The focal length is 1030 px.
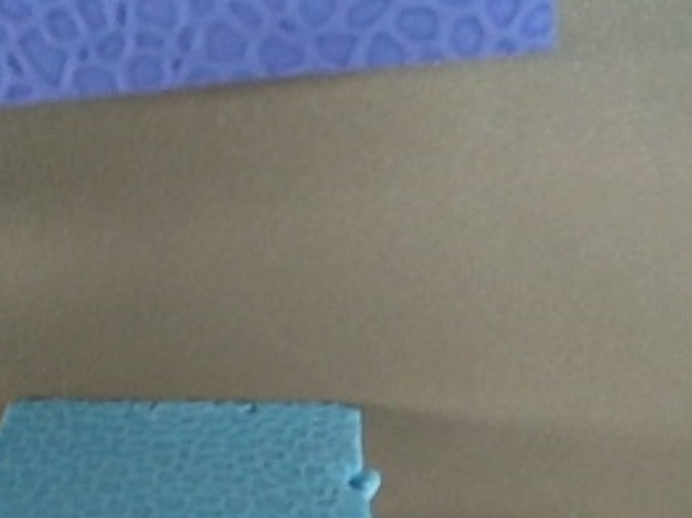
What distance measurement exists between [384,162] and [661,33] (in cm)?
4.3

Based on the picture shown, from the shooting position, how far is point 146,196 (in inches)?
6.07

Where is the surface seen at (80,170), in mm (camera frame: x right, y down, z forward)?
(-40, -13, 152)

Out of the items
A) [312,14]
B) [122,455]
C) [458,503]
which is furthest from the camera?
[458,503]

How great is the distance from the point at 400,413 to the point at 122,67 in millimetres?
90

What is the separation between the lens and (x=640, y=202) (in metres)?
0.159

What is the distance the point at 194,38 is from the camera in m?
0.092

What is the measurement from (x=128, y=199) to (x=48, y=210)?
12mm

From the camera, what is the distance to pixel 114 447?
0.152 m

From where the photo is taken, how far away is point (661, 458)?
17.1 centimetres

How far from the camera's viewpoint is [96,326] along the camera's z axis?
0.523 feet

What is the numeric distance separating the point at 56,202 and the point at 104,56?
6.5 centimetres

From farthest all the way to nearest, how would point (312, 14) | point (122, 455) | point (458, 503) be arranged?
point (458, 503), point (122, 455), point (312, 14)

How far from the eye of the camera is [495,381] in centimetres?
16.6

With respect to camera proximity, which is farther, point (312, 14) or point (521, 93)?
point (521, 93)

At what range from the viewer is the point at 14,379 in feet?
0.528

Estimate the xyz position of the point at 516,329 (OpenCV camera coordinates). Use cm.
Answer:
(2.6, 1.1, 16.3)

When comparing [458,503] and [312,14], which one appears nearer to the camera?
[312,14]

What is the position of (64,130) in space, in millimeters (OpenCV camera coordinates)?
(-42, -19, 151)

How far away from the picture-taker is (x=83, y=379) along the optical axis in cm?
16.2

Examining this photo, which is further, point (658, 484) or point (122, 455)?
point (658, 484)

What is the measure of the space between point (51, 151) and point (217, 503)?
0.058m
